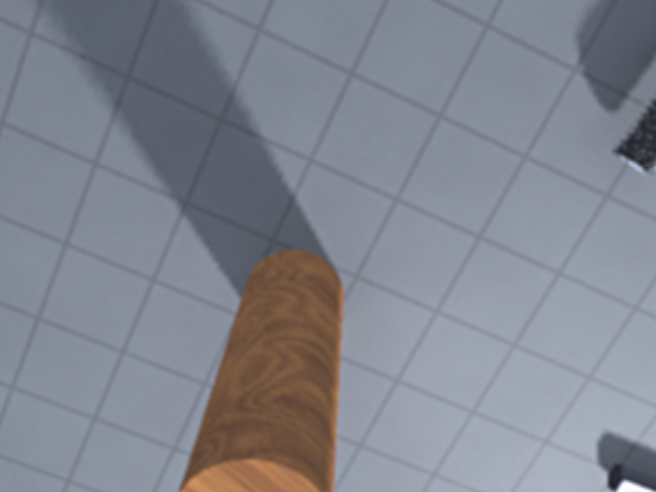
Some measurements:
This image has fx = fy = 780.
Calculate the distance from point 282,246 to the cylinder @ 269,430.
About 8.0 centimeters
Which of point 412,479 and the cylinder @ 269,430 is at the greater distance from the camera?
Point 412,479
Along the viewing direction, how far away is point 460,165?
About 20.0 centimeters
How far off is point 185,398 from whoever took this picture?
About 23.1 centimeters
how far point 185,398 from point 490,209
About 10.3 centimeters
